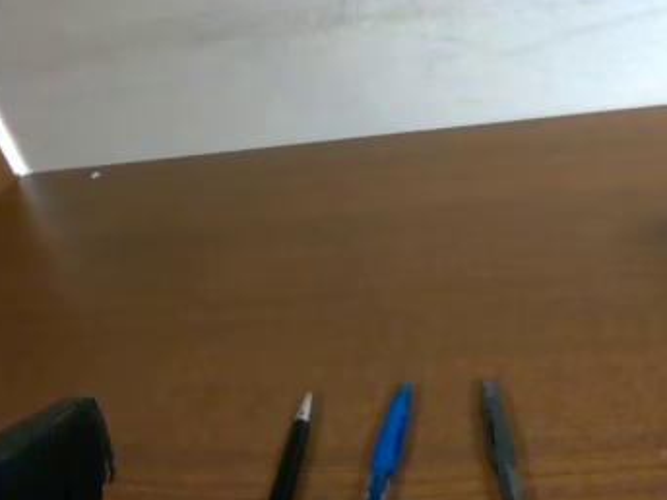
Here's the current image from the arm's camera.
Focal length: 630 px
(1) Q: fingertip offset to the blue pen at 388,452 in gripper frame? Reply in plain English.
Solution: 1.5 centimetres to the left, 15.4 centimetres down and 13.6 centimetres forward, gripper frame.
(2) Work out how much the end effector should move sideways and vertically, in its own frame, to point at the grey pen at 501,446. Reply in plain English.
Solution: To line the gripper up with the grey pen at 501,446 in its own frame, it should move 3.5 centimetres to the right and 14.8 centimetres down.
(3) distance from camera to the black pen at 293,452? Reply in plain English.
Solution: It's 29.9 centimetres away.
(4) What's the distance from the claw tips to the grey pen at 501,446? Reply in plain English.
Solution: 20.2 centimetres from the fingertips.
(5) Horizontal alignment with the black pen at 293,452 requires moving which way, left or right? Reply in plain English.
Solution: left
